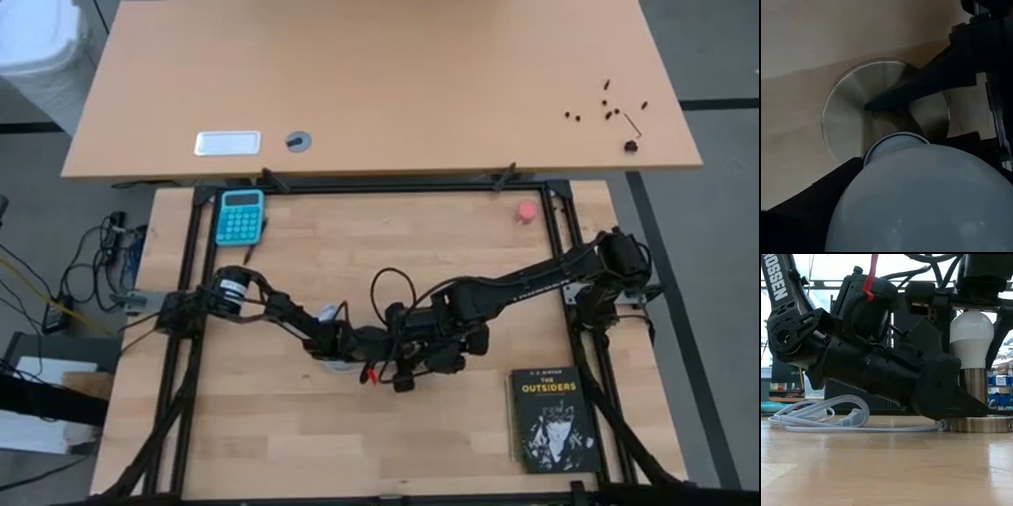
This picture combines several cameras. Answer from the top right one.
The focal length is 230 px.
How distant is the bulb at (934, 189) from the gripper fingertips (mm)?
52 millimetres

